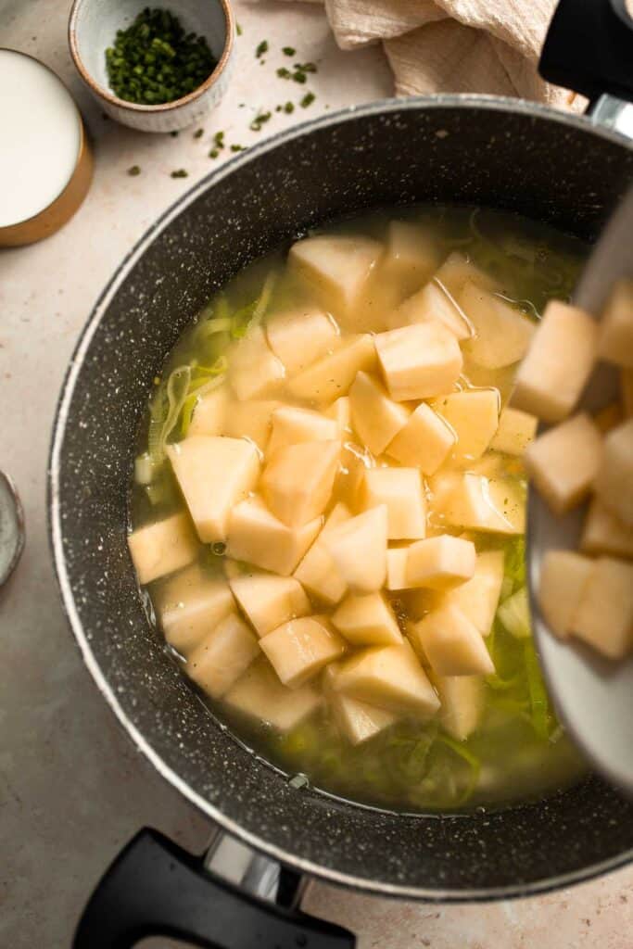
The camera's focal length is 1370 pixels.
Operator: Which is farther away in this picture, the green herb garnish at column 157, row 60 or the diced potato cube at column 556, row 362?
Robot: the green herb garnish
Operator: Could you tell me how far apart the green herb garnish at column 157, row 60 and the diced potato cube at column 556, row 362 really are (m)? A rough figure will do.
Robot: around 0.25 meters
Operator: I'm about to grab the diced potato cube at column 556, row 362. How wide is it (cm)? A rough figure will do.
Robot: around 2 centimeters
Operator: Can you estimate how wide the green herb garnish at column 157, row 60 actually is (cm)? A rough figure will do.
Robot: around 5 centimeters
